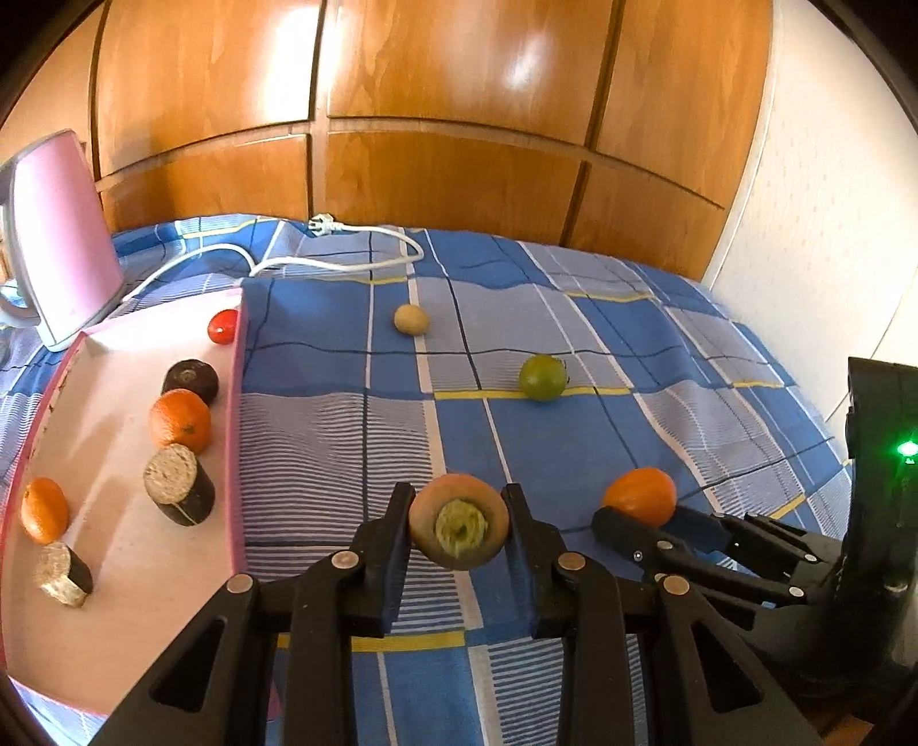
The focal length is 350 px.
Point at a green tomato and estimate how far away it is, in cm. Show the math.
Position in the image: (543, 374)
Edge pixels: (520, 369), (565, 387)
Span in pixels = sqrt((565 - 520)^2 + (387 - 369)^2) = 48 px
True span: about 3.3 cm
Distance = focal length * true span / span in pixels = 350 * 3.3 / 48 = 24.1 cm
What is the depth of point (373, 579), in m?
0.073
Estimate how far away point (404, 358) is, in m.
0.256
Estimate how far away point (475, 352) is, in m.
0.272
